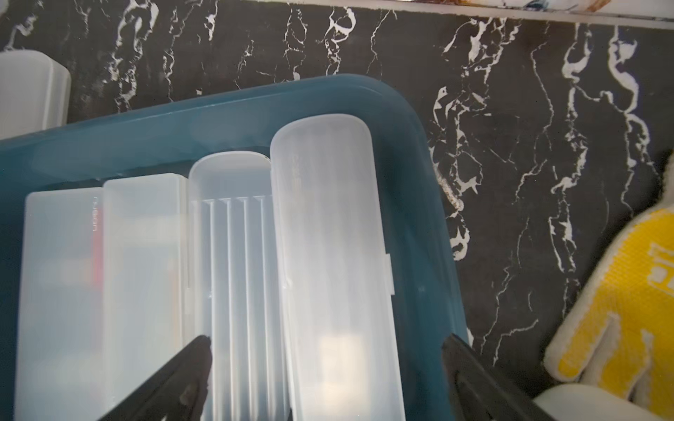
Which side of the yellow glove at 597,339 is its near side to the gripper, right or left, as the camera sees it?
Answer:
left
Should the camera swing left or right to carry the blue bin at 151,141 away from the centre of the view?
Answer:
right
